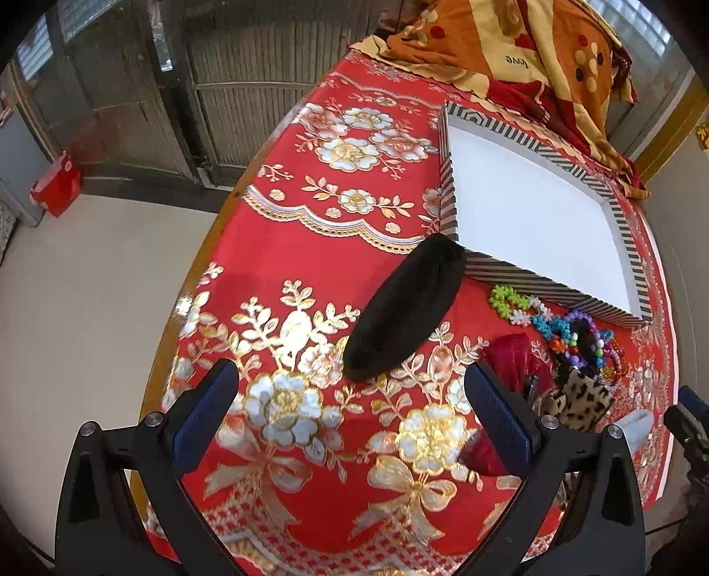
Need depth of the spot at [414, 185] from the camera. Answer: Close to 244 mm.
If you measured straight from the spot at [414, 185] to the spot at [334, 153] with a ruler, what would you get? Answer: About 86 mm apart.
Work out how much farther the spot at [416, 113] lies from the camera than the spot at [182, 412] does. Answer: Around 232 mm deeper.
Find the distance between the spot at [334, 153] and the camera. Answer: 248 mm.
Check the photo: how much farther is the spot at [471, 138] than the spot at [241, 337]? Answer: The spot at [471, 138] is farther by 115 mm.
